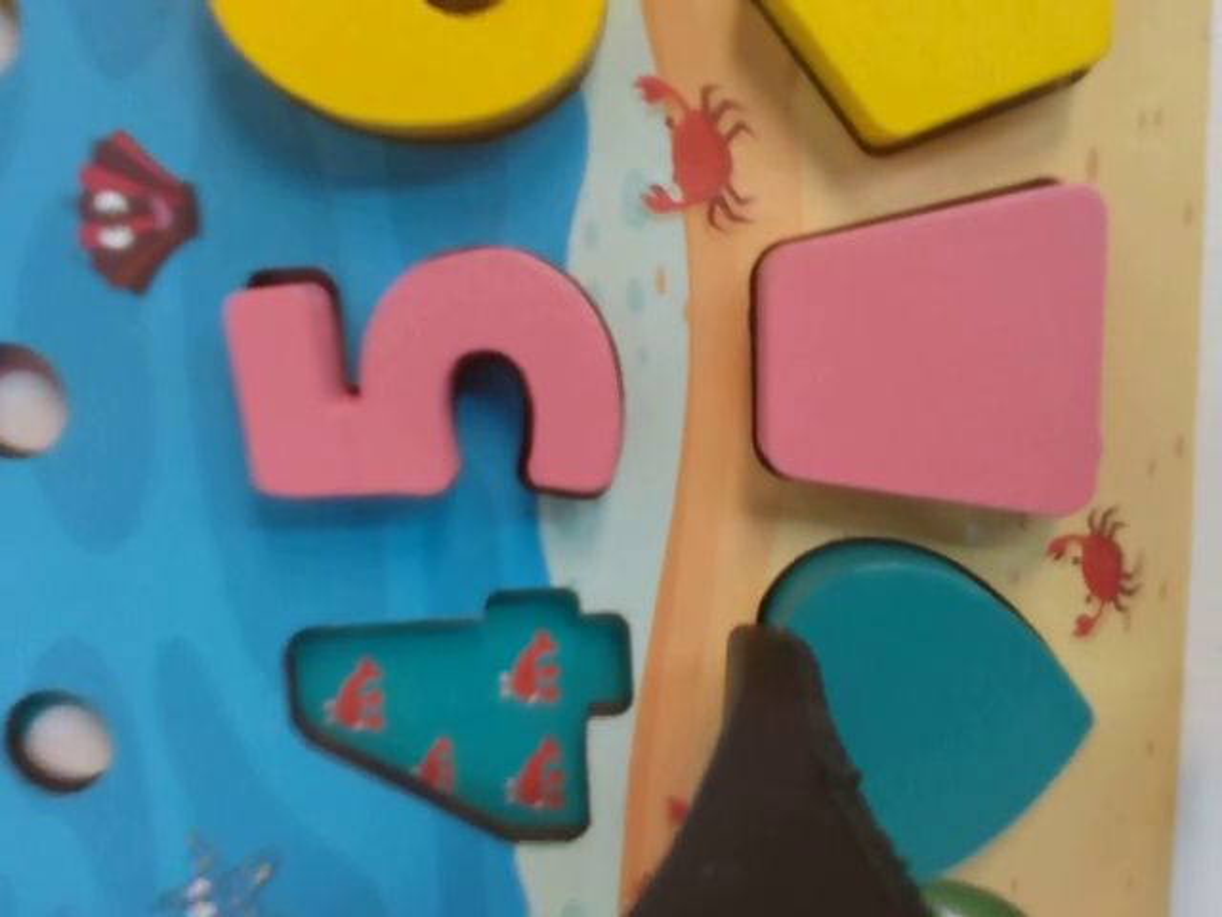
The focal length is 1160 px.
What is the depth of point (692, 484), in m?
0.12
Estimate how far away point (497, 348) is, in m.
0.11
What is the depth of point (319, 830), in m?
0.13
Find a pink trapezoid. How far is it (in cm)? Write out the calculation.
Position in the image: (936, 352)
Edges: (755, 351), (1102, 351)
Size in the image = 1102 - 755 = 347 px
Physical size ≈ 3.3 cm
Depth = focal length · physical size / size in the image = 1160 · 3.3 / 347 = 11.0 cm
